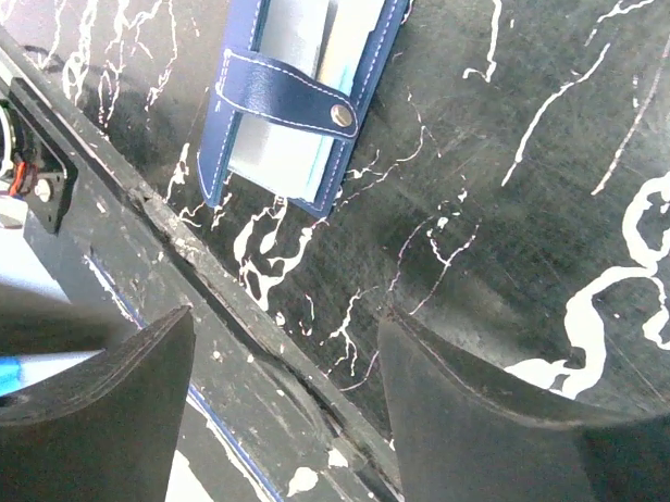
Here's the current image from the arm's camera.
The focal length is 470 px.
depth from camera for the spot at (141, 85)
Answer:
288 mm.
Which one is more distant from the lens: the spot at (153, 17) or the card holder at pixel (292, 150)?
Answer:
The spot at (153, 17).
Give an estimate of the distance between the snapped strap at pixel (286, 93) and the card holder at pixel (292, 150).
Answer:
50 mm.
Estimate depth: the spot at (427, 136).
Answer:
196 mm.
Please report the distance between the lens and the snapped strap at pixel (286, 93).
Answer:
171 mm.
